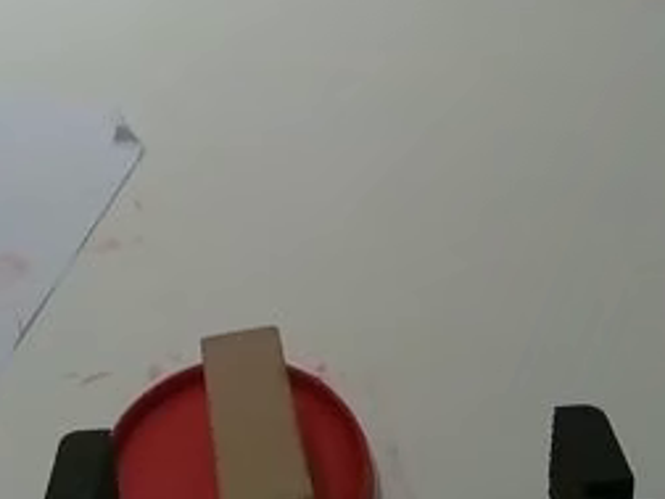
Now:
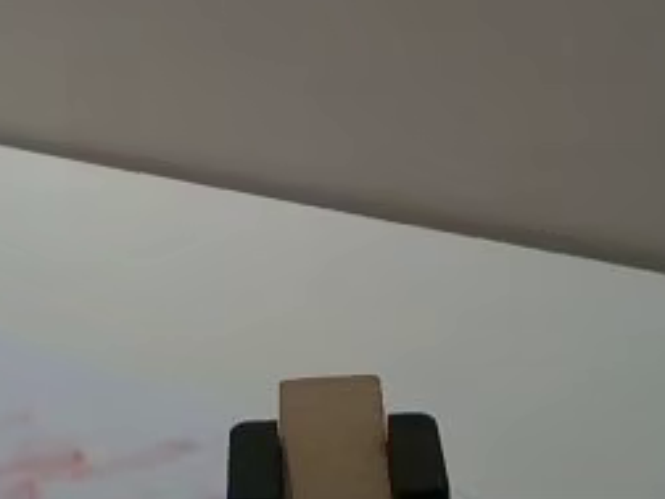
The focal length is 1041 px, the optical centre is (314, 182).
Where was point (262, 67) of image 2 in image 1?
out of view
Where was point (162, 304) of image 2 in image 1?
out of view
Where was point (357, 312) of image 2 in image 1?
[77, 2]
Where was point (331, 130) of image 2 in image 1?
out of view
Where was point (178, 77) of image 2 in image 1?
out of view
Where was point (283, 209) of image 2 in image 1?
out of view
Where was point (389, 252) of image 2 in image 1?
out of view
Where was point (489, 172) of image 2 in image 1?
out of view
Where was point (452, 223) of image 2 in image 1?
out of view
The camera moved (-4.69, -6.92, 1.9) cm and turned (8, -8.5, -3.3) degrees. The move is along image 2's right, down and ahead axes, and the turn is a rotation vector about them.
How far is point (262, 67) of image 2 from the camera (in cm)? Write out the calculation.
Match in image 1: out of view, so can't triangulate
Depth by eye ≈ 47.6 cm
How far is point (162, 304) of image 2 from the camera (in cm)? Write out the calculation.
Match in image 1: out of view, so can't triangulate
Depth by eye ≈ 42.8 cm
